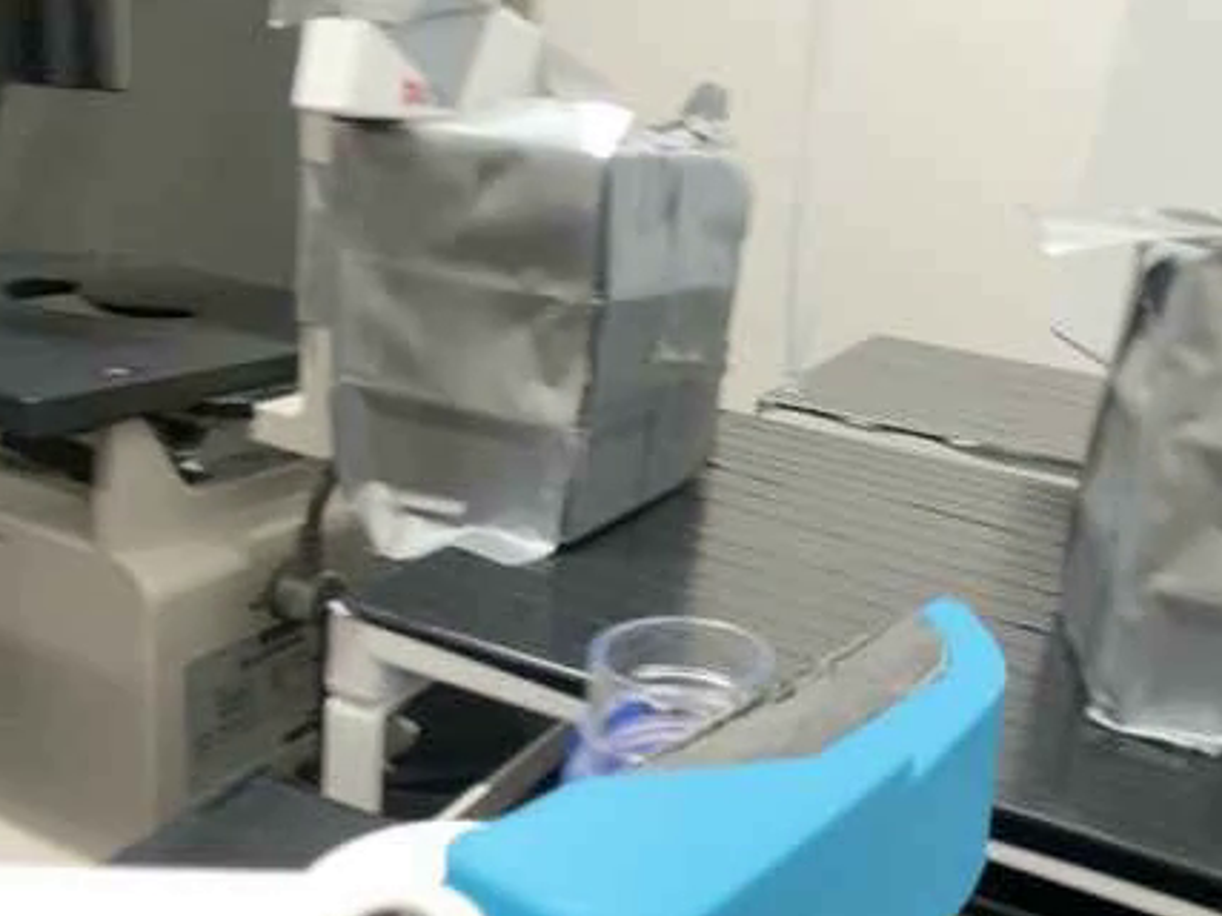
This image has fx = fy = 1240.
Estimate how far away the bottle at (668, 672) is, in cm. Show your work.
True size ~ 3.6 cm
Edges: (578, 727), (742, 628)
Size in the image = sqrt((742 - 578)**2 + (727 - 628)**2) = 192 px
Distance = focal length * true size / size in the image = 1240 * 3.6 / 192 = 23.2 cm
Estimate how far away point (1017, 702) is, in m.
0.31
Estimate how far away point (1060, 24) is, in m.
1.05
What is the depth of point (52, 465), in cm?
44.6
